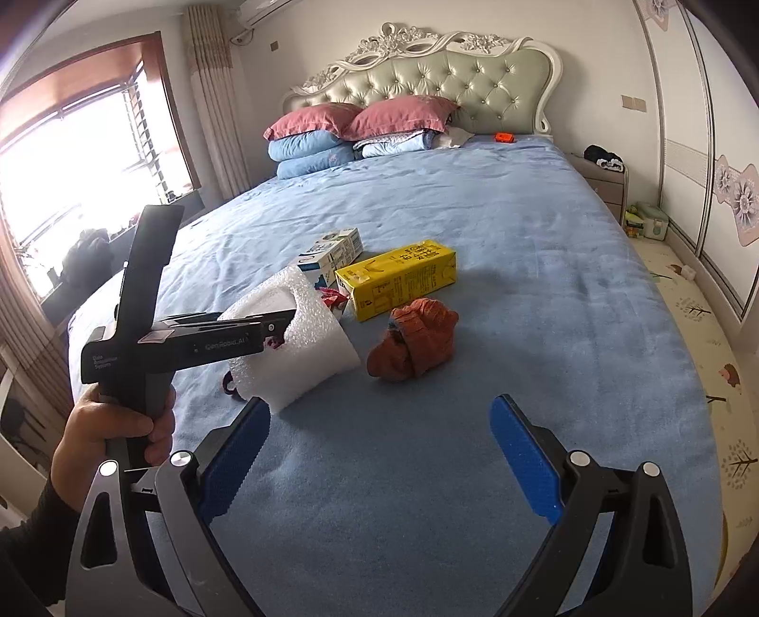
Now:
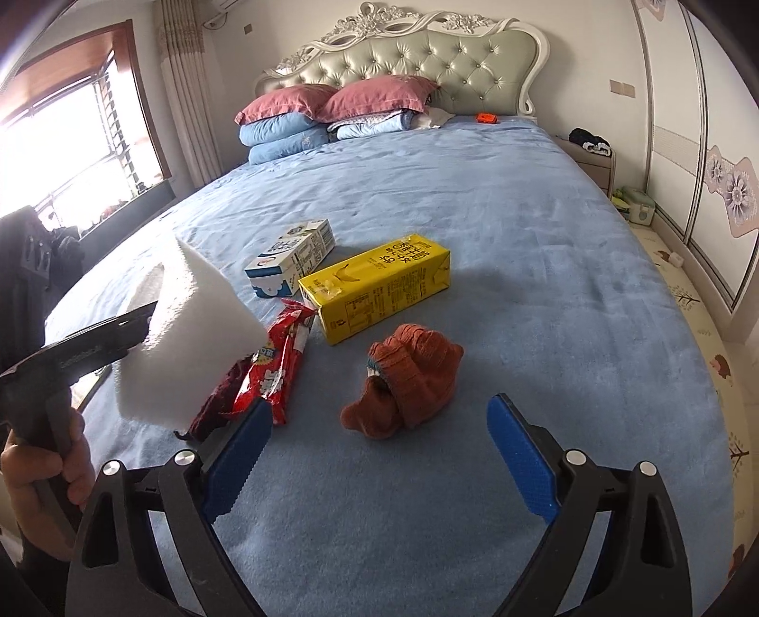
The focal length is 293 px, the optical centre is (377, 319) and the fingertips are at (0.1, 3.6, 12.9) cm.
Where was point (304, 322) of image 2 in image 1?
[338, 306]
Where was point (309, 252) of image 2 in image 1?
[342, 254]
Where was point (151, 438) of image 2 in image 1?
[198, 396]
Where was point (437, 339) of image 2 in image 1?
[438, 306]
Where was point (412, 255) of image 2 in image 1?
[425, 254]
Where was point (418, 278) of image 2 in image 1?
[430, 272]
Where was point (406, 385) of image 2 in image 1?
[415, 334]
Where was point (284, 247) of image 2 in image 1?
[321, 249]
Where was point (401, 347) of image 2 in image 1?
[412, 310]
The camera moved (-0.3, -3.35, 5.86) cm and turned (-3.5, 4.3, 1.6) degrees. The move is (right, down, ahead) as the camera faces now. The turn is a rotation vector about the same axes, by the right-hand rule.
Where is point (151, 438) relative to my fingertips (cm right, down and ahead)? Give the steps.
Same point in image 1: (198, 396)
Lens distortion: too large to triangulate
Depth: about 18.0 cm
Right of the camera: about -19.7 cm
Down from the camera: about 10.3 cm
From the fingertips = (right, down, depth) - fingertips = (-19.7, 10.3, 18.0) - (0.1, 3.6, 12.9) = (-19.8, 6.7, 5.1) cm
Between the fingers? no
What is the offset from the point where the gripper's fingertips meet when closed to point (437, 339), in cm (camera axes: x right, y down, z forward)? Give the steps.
Same point in image 1: (438, 306)
Lens distortion: small
With the camera's turn undone = (438, 306) rotated by (3.5, -4.3, -1.6) degrees = (415, 287)
Parallax in y = 287 - 339 = -52 px
Pixels from centre = 287 - 319 = -32 px
Depth = (focal length * move down - pixels from centre * move ahead) / parallax = (293 * (-3.35) - (-32) * 5.86) / (-52) = (-981.55 - (-187.52)) / (-52) = -794.03 / (-52) = 15.3 cm
Right of the camera = (x - centre x) * depth / focal length = (437 - 377) * 15.3 / 293 = 3.1 cm
Down from the camera = (y - centre y) * depth / focal length = (339 - 319) * 15.3 / 293 = 1.0 cm
From the fingertips = (right, down, depth) - fingertips = (3.1, 1.0, 15.3) - (0.1, 3.6, 12.9) = (3.0, -2.6, 2.4) cm
Between the fingers? no
